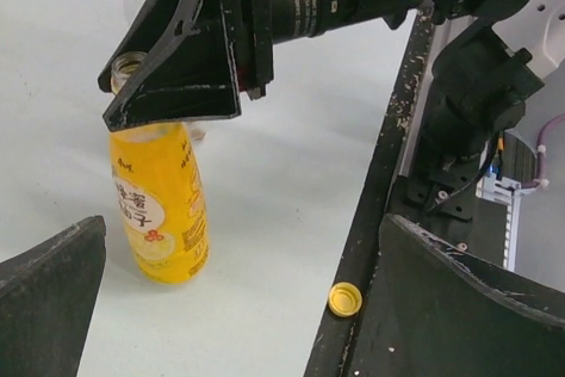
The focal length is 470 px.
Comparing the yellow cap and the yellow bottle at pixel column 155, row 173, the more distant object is the yellow cap.
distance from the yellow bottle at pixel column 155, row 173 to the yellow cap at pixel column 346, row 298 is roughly nine inches
